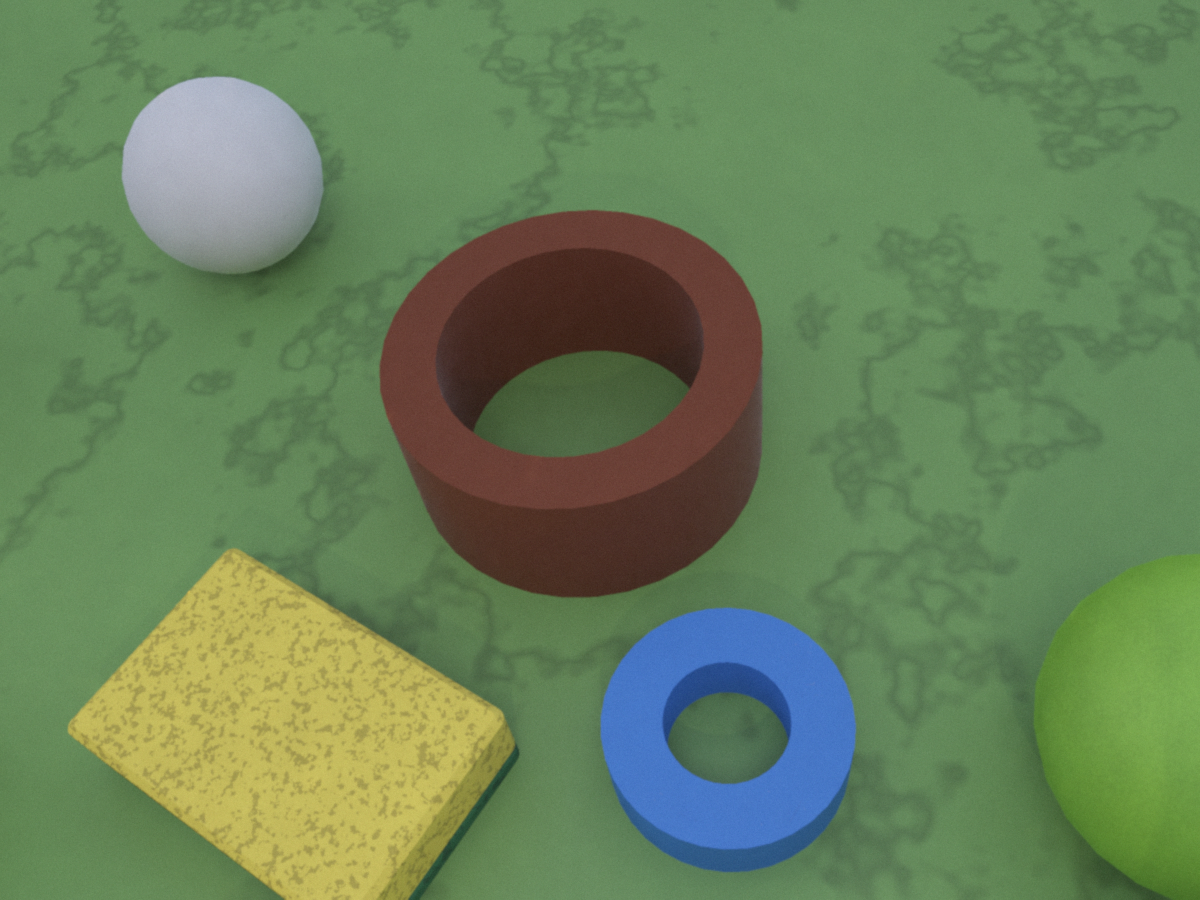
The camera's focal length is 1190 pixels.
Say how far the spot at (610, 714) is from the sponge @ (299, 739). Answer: 7.8cm
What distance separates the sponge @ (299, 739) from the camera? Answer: 29.7cm
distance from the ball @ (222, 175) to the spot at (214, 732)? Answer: 18.1cm
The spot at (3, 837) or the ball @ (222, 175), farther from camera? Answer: the ball @ (222, 175)
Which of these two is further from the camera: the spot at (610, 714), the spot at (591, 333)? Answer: the spot at (591, 333)
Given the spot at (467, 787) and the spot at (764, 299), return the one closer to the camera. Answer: the spot at (467, 787)
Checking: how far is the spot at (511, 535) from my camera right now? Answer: 31.9cm
